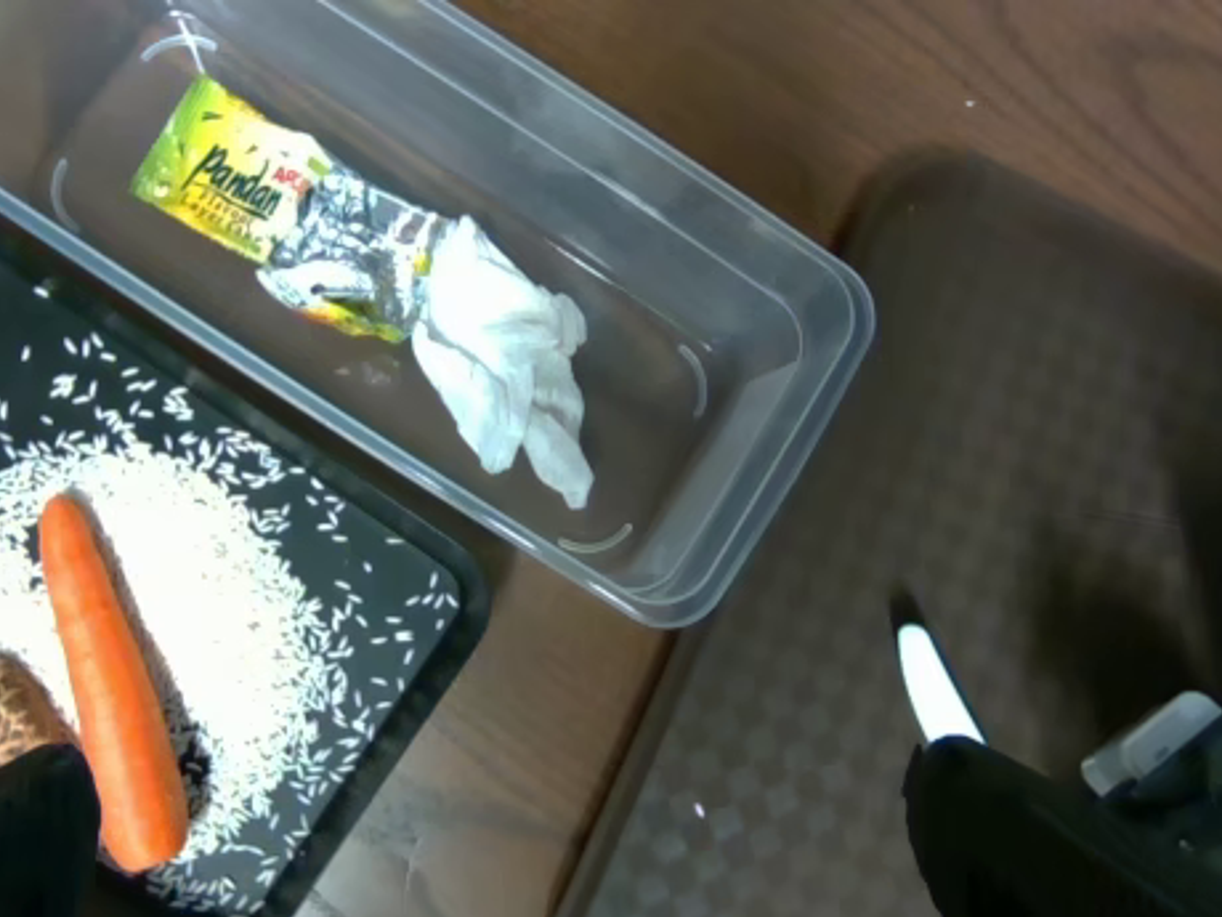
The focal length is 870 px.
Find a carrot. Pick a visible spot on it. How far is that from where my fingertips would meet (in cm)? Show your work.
Where the fingertips would meet: at (498, 785), depth ≈ 9.5 cm
Carrot: at (123, 732), depth ≈ 31.2 cm
Forward = object depth − fingertip depth = 31.2 − 9.5 = 21.7 cm
Right of the fingertips ≈ -13.8 cm
Down from the fingertips ≈ 5.8 cm
Total distance = √(forward² + right² + down²) = √(21.7² + (-13.8)² + 5.8²) = 26.4 cm
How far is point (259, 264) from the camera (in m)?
0.357
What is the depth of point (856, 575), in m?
0.363
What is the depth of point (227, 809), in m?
0.332
